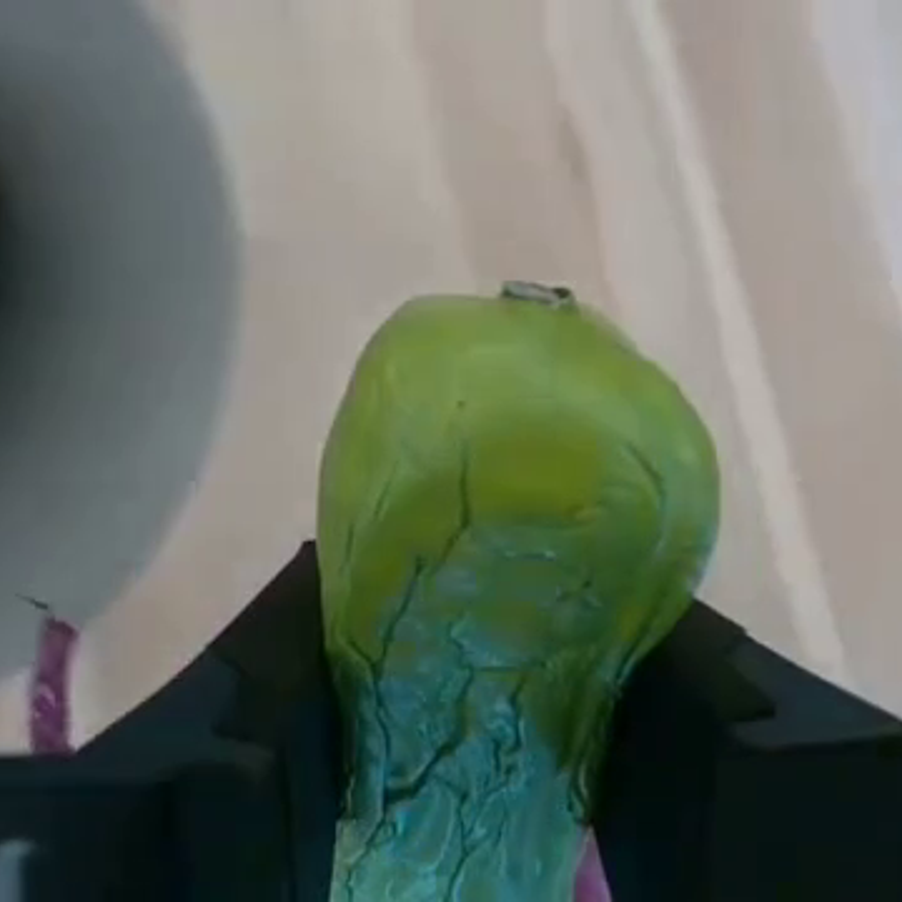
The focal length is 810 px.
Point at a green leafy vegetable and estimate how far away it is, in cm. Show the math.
Pixel: (519, 542)
Opposite edges: (321, 593), (692, 593)
Span in pixels = 692 - 321 = 371 px
Physical span ≈ 3.5 cm
Distance = focal length · physical span / span in pixels = 810 · 3.5 / 371 = 7.6 cm
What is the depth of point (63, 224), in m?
0.354
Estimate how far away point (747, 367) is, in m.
0.288
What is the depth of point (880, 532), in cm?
27.5
